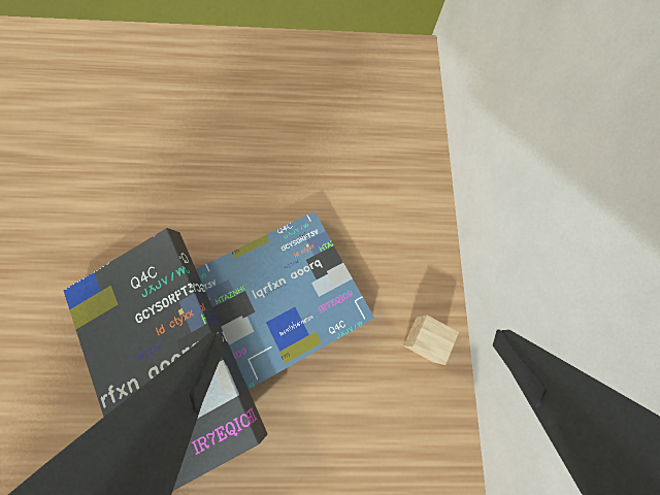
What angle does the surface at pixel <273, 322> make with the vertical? 90 degrees.
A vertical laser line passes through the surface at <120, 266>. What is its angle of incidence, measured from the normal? 13 degrees.
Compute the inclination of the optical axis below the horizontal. 74 degrees.
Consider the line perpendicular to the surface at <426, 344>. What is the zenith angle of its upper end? 0 degrees.
